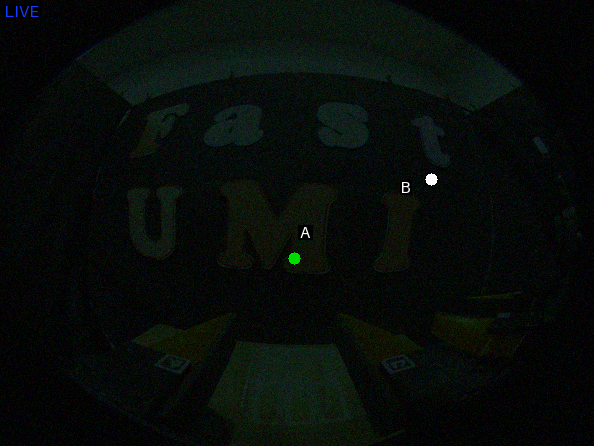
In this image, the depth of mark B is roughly 65.3 cm.
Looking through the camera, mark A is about 62.2 cm away.
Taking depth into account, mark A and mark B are 64.5 cm apart.
